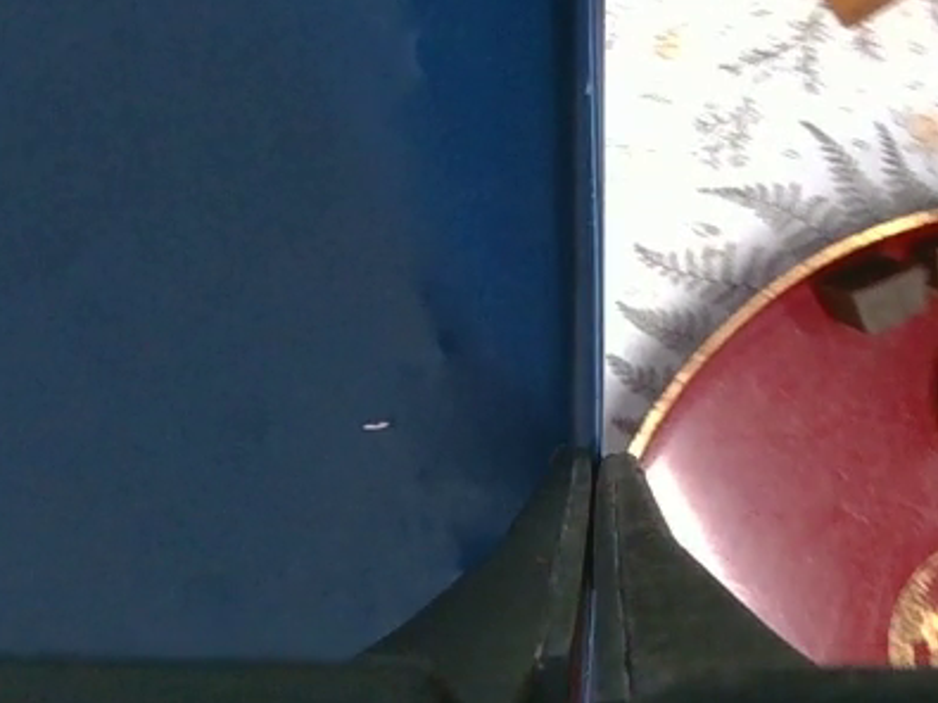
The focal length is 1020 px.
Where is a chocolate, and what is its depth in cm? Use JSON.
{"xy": [875, 288], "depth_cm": 32.0}
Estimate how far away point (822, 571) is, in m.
0.35
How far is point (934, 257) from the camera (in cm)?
33.4
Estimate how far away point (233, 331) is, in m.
0.15
